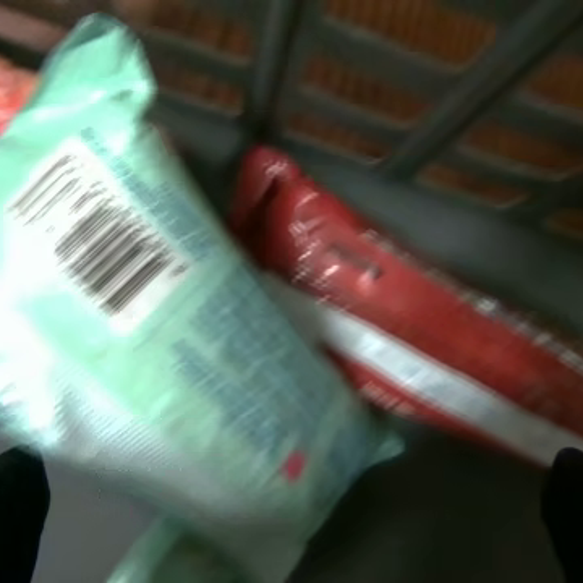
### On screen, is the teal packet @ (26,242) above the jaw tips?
yep

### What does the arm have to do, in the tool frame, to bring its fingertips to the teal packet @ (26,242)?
4.3 centimetres left, then 4.2 centimetres up, then 1.0 centimetres forward

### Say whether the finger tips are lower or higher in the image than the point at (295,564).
higher

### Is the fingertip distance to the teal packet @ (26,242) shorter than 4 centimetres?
nope

